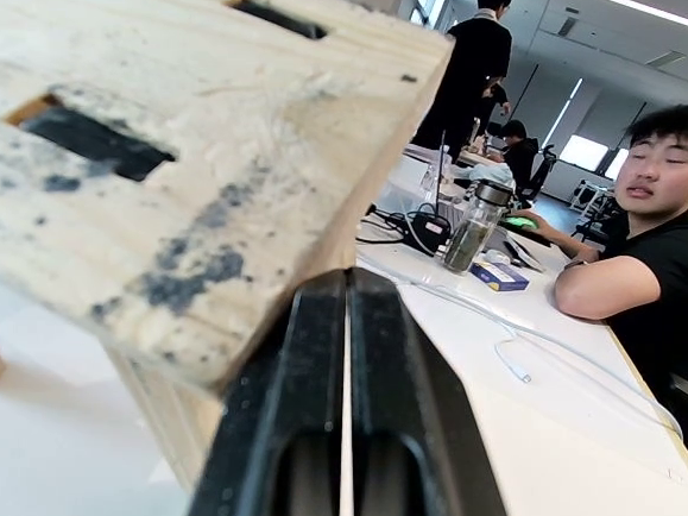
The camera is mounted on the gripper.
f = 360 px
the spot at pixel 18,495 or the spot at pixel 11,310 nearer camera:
The spot at pixel 18,495.
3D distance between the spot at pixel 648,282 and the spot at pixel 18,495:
0.905 m.
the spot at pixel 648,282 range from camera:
0.686 m.
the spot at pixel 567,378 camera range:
0.513 m.
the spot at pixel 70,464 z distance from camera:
0.216 m.
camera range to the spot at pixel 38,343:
0.277 m.
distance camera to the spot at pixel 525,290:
0.782 m.
